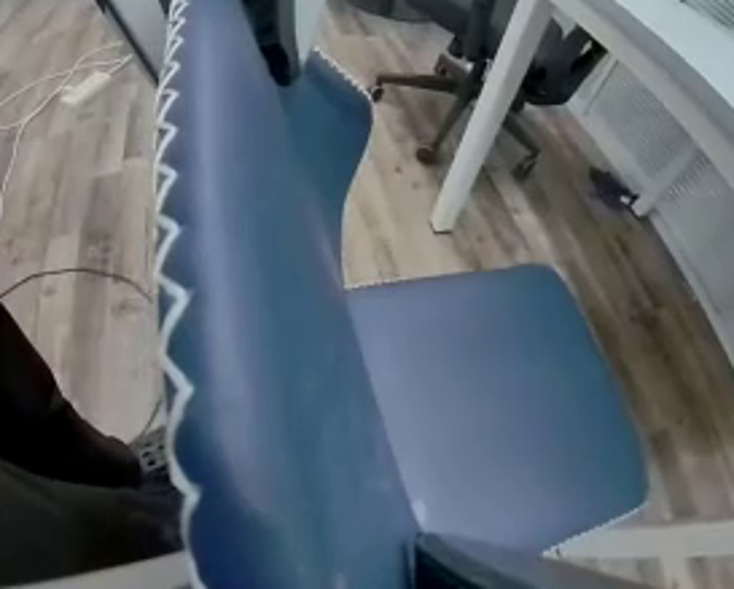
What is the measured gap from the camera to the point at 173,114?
9.4cm

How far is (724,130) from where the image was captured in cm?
37.0

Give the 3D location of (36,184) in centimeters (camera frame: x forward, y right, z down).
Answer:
(104.7, -102.3, -36.5)

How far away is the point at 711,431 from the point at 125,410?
1645 mm

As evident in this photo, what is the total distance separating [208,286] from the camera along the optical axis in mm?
72

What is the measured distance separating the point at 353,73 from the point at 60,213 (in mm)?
1183

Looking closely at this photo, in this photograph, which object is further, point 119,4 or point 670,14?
point 670,14

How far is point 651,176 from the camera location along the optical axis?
1.421 metres

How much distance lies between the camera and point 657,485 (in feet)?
2.897

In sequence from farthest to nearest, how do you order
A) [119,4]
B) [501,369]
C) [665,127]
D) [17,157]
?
[665,127] > [17,157] > [501,369] > [119,4]

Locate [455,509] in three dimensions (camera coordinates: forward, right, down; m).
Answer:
(0.420, 0.103, 0.247)

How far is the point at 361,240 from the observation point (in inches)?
44.29

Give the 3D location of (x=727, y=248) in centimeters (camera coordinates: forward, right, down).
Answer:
(114.4, 125.6, -18.9)

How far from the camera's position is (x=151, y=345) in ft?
2.899

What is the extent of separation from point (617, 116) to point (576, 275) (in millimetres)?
892

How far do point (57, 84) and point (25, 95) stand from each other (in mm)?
138

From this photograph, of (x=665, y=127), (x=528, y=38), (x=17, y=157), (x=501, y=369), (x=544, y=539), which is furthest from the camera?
(x=665, y=127)

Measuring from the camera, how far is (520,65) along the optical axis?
0.757 metres

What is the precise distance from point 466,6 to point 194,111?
1.231m

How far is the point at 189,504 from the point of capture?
53mm

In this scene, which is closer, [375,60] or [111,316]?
[111,316]

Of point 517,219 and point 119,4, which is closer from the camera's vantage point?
point 119,4

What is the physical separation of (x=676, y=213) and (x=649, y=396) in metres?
0.767
